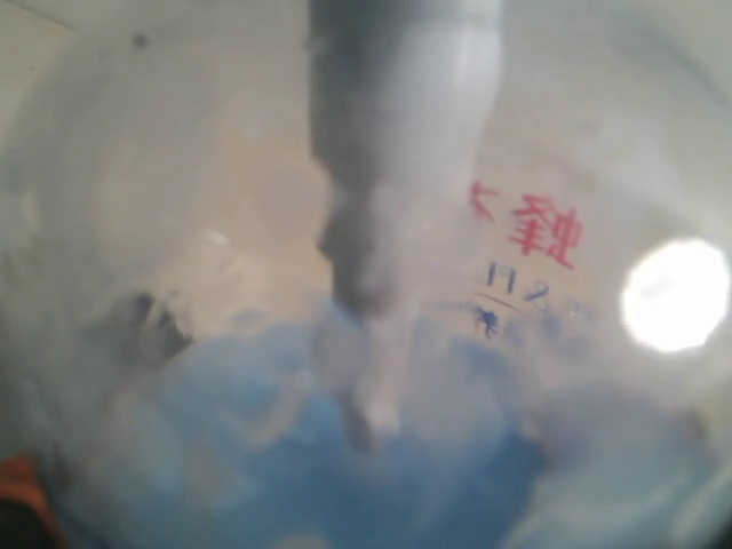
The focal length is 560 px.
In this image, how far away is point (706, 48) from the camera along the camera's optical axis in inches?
13.17

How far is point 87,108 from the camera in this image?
39.7 centimetres

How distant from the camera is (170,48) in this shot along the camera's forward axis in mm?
446

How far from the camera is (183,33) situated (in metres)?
0.443

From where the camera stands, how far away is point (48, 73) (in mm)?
423

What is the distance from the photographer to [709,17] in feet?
1.061

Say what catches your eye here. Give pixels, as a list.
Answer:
- bottle (206, 229)
- pale tube (396, 173)
- blue liquid (344, 480)

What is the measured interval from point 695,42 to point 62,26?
1.548 feet

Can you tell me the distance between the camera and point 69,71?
1.421 feet

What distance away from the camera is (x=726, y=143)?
36.2cm

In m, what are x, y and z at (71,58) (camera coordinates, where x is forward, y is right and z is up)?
(0.450, -0.231, 0.153)

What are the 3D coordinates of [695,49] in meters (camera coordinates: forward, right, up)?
(0.337, 0.197, 0.121)
